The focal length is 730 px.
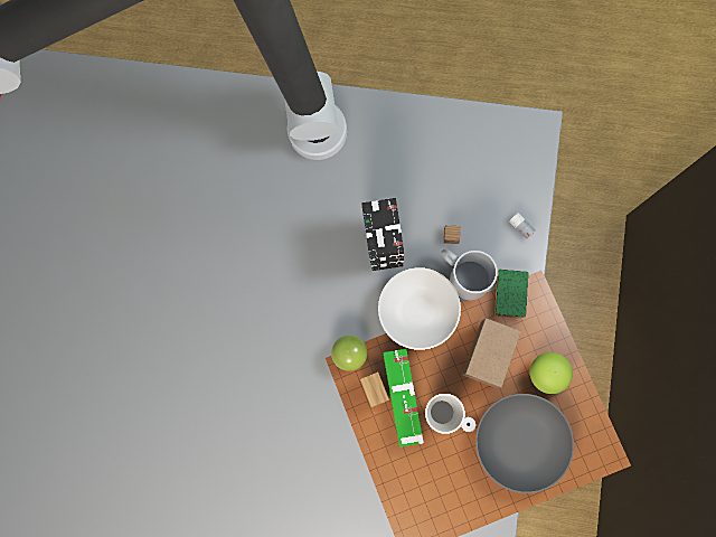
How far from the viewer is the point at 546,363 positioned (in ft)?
4.464

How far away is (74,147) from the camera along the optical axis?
5.109ft

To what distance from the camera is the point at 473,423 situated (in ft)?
4.610

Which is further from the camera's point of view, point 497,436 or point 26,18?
point 497,436

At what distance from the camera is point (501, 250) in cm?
146.9

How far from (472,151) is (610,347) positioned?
95.3 cm

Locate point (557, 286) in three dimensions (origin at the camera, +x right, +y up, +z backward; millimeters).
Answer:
(603, -56, -2196)

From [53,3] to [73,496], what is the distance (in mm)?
951

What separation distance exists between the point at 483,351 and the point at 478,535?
35.3cm

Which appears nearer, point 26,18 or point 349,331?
point 26,18

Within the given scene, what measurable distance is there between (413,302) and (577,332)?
90.5cm

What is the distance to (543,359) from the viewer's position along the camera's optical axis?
136.8cm

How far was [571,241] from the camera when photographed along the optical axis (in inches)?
87.29

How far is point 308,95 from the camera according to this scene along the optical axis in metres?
1.266

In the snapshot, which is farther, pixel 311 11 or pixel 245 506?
pixel 311 11

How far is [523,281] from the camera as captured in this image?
56.36 inches

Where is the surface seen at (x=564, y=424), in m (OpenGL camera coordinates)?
(0.389, -0.294, -1.372)
